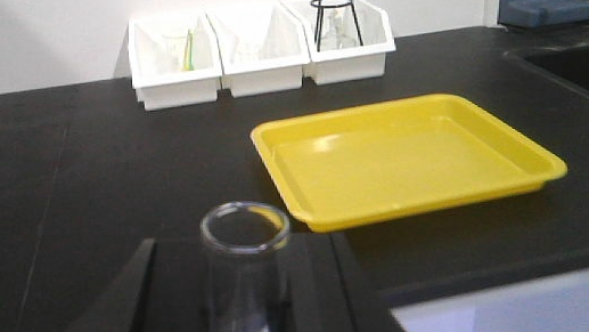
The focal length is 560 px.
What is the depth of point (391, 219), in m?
0.649
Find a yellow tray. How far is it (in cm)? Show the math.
Pixel: (365, 164)
Opposite edges: (273, 181), (525, 137)
Size in pixels = sqrt((525 - 273)^2 + (181 - 137)^2) = 256 px
True size ≈ 32.9 cm
Depth = focal length * true size / size in pixels = 560 * 32.9 / 256 = 72.0 cm
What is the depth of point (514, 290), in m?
0.580
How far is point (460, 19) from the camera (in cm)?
127.6
